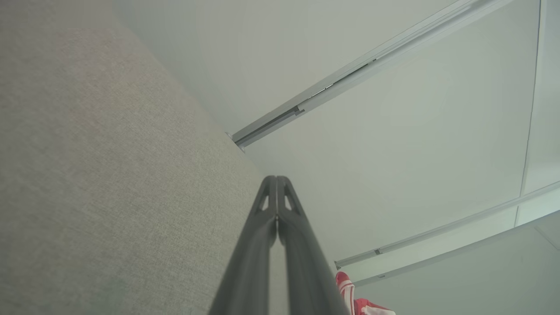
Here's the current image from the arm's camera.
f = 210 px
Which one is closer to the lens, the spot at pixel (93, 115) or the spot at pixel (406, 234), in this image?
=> the spot at pixel (93, 115)
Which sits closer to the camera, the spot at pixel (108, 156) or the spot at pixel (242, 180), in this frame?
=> the spot at pixel (108, 156)
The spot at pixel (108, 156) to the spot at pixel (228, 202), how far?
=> 15.4 centimetres
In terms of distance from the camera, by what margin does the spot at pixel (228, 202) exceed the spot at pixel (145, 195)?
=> 10.9 centimetres
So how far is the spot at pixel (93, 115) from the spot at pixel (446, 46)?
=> 87.8 centimetres
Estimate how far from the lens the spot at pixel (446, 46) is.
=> 64.3 centimetres
